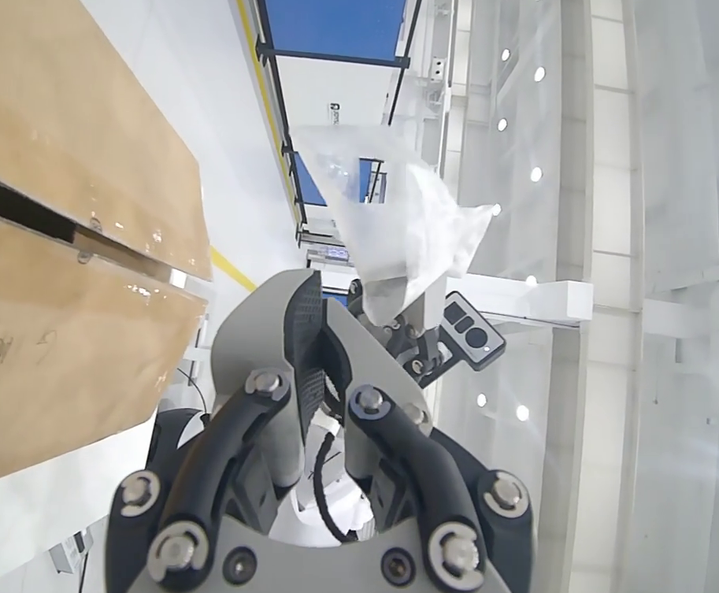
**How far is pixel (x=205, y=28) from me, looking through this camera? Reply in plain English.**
1.853 metres or so.

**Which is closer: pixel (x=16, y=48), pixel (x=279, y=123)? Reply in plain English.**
Pixel (x=16, y=48) is in front.

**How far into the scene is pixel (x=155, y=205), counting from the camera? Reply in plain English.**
It's 0.231 metres away.

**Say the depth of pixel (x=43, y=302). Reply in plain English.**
The camera is 0.148 metres from pixel (x=43, y=302).

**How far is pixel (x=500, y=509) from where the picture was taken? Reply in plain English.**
I'd say 0.077 metres.

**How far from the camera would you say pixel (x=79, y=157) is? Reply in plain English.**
Somewhere near 0.157 metres.

